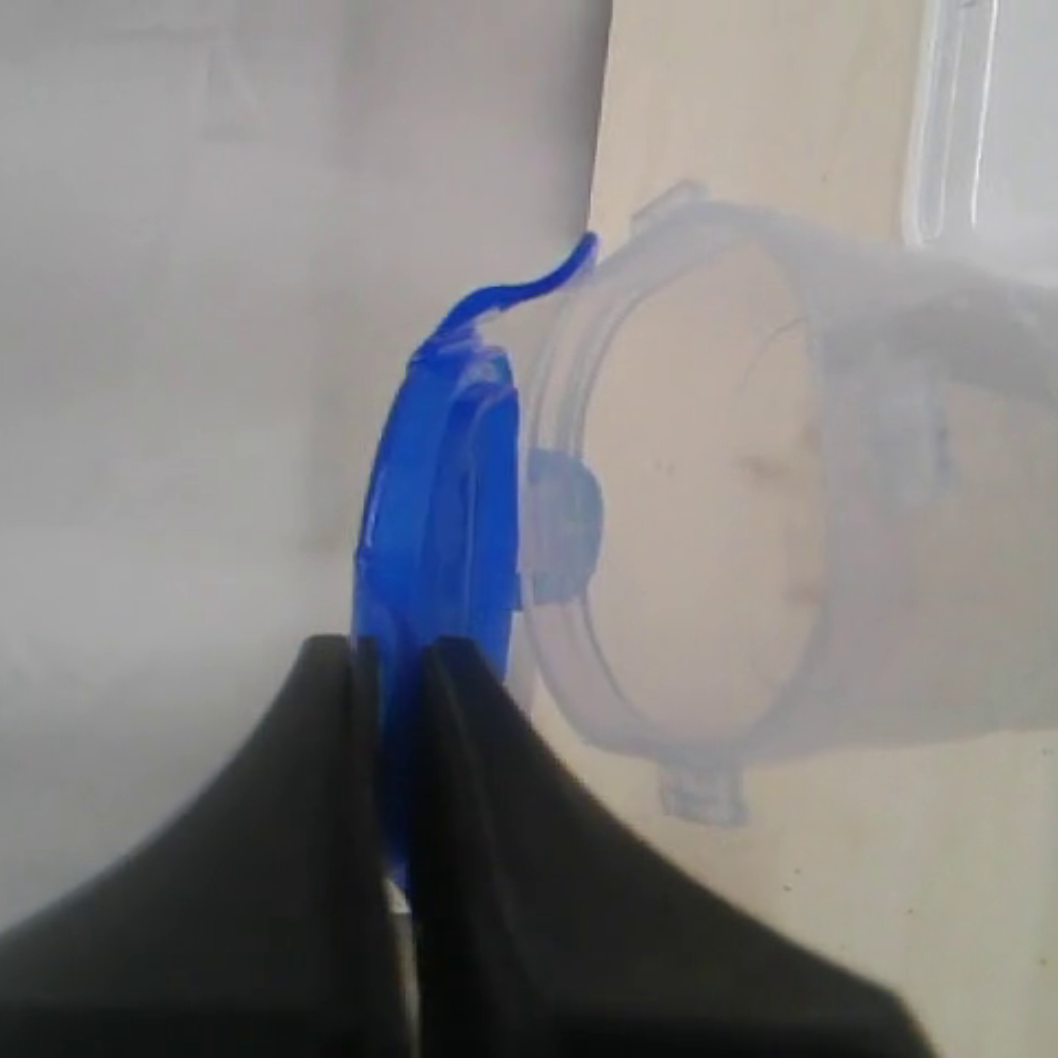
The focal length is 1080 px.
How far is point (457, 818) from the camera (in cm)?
7.9
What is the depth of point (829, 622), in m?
0.352
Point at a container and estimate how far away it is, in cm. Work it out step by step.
Location: (821, 452)
Edge pixels: (817, 228), (817, 750)
Size in the image = 750 - 228 = 522 px
Actual size ~ 17.3 cm
Distance from the camera = focal length * actual size / size in the image = 1080 * 17.3 / 522 = 35.8 cm
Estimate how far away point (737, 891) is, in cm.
38.9
